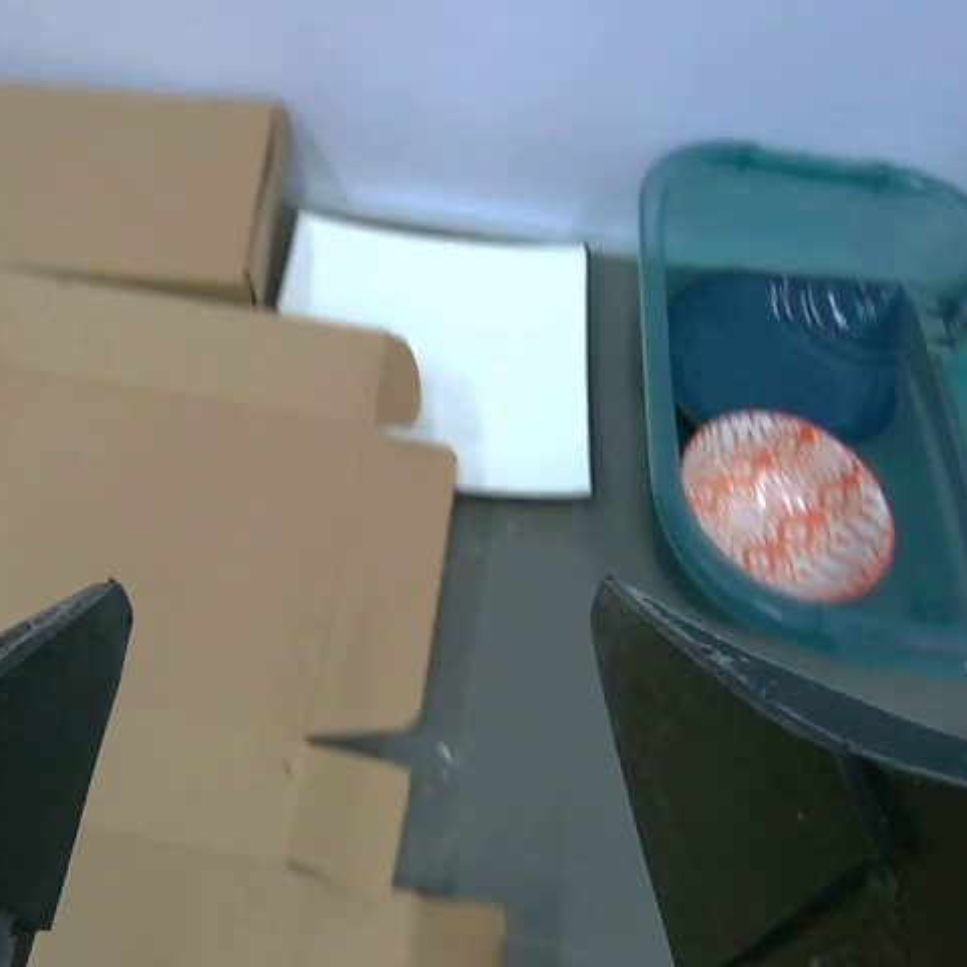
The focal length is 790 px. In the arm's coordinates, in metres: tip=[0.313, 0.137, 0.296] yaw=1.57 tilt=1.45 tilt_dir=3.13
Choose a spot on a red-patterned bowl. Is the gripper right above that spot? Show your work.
Red-patterned bowl: at (784, 498)
Where the gripper would land: (339, 845)
Gap right in the image ≈ 0.263 m
Gap up in the image ≈ 0.188 m
Image right, in the arm's axes = (cos(yaw), sin(yaw)) = (cos(1.57), sin(1.57)) = (0.001, 1.000)
Image up, in the arm's axes = (-sin(yaw), cos(yaw)) = (-1.000, 0.001)
Move = gap right · image right + gap up · image up = 0.263 · (0.001, 1.000) + 0.188 · (-1.000, 0.001) = (-0.188, 0.263) m
Target = tip + move = (0.313, 0.137) + (-0.188, 0.263) = (0.125, 0.400) m
Distance to move = √((-0.188)² + 0.263²) = 0.323 m
Lined up (within 0.02 m)? 0.323 ≥ 0.02, so no
